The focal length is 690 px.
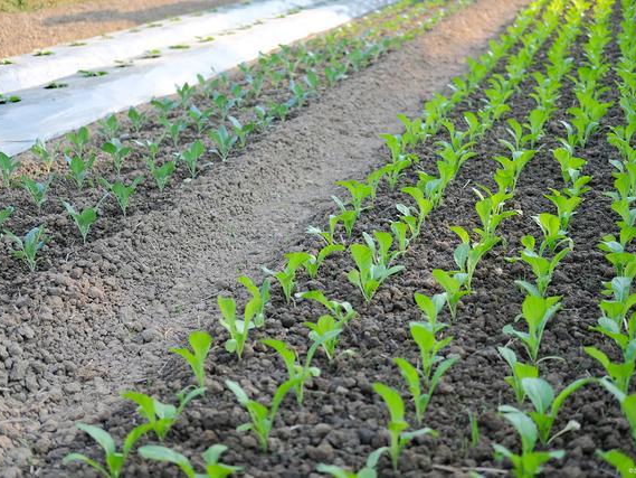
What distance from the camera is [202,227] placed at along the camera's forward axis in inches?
199

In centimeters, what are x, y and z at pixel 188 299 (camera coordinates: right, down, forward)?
(-79, 37, 425)

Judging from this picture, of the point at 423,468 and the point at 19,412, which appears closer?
the point at 423,468

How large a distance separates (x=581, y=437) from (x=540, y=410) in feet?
0.58

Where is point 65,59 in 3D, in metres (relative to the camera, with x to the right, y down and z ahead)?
(-3.23, -2.29, 8.93)

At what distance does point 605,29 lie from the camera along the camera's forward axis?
990cm

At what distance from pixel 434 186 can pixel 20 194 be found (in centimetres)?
304

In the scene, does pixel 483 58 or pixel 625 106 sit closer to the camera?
pixel 625 106

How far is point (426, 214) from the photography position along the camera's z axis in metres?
4.51

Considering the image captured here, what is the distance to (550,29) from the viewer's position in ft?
36.2

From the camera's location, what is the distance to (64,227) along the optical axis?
4.76m

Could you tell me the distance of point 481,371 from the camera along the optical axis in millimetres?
2993

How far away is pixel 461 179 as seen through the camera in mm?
5282

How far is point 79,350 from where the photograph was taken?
3.72 meters

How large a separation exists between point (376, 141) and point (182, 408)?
466cm

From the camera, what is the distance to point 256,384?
2987 millimetres

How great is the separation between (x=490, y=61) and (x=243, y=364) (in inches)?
268

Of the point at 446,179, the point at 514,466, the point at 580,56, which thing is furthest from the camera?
the point at 580,56

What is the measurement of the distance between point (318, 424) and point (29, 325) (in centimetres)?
191

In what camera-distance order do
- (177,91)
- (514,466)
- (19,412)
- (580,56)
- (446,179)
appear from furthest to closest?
1. (580,56)
2. (177,91)
3. (446,179)
4. (19,412)
5. (514,466)

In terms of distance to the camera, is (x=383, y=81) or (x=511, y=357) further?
(x=383, y=81)

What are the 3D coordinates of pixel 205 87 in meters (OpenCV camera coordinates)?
(-1.31, -1.75, 8.08)

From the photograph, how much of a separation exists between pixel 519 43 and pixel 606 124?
5.66m
